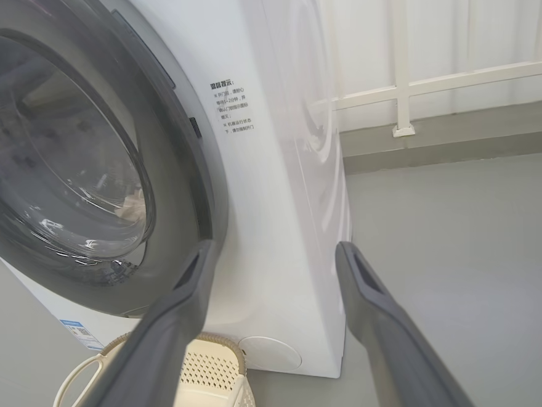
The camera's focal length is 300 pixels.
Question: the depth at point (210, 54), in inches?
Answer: approx. 10.3 in

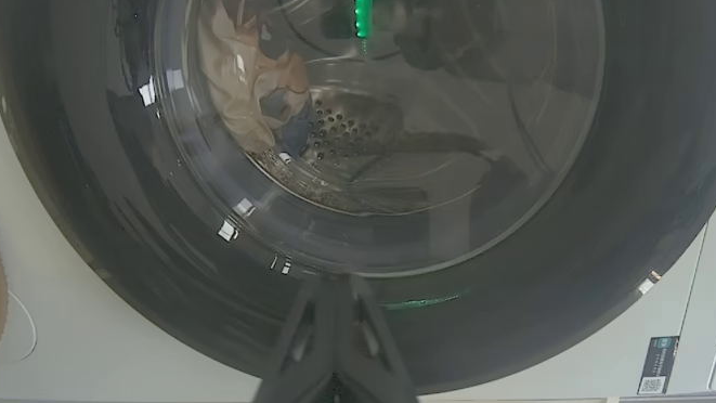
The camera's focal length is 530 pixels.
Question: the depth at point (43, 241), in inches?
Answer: approx. 17.3 in

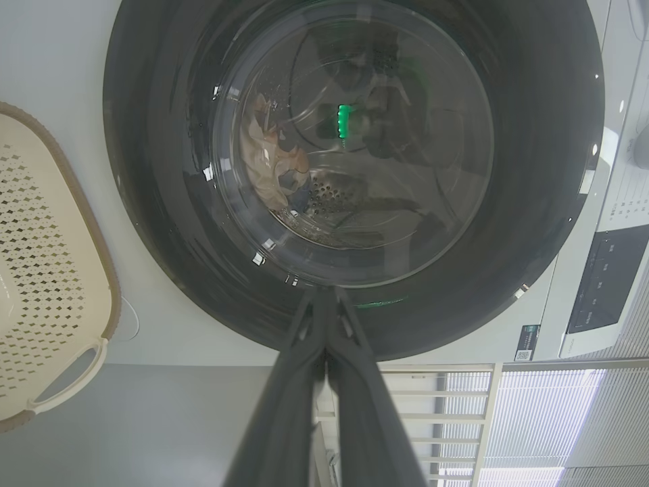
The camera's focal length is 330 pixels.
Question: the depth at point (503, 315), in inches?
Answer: approx. 16.4 in

